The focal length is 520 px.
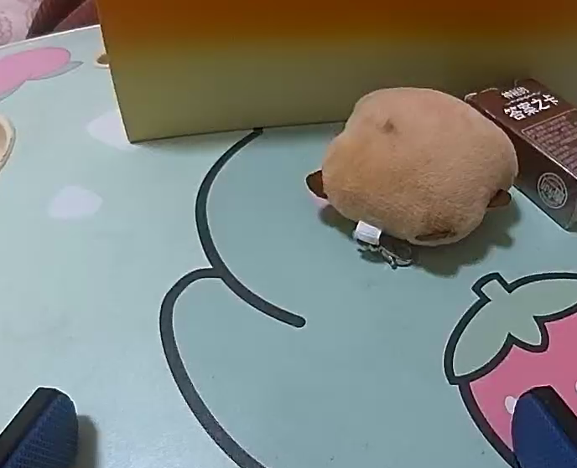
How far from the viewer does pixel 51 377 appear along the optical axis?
0.396ft

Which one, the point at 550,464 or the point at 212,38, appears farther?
the point at 212,38

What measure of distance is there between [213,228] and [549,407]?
105 mm

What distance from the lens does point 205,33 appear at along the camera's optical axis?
155 millimetres

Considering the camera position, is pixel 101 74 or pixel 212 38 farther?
pixel 101 74

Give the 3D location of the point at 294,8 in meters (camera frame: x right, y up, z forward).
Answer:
(0.002, 0.071, 0.151)

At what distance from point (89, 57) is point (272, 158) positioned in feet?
0.430

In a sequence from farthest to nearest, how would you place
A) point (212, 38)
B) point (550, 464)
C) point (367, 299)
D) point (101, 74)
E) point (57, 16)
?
point (57, 16), point (101, 74), point (212, 38), point (367, 299), point (550, 464)

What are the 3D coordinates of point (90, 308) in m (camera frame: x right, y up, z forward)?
(-0.055, -0.021, 0.136)

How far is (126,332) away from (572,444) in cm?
10.9

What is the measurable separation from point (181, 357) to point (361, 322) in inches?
1.85

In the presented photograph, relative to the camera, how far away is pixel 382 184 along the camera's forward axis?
132 mm

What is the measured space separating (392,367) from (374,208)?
1.62 inches

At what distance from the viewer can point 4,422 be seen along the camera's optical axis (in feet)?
0.366

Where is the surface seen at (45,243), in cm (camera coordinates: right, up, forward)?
(-7.8, -0.3, 15.2)

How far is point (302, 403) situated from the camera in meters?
0.117

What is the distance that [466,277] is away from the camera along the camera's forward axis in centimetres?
14.1

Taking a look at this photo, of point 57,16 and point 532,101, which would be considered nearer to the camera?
point 532,101

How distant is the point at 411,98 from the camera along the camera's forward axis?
0.147m

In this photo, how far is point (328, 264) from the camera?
145mm

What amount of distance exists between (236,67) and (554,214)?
4.59 inches

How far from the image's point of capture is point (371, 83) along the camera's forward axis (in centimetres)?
17.5

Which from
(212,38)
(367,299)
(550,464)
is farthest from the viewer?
(212,38)
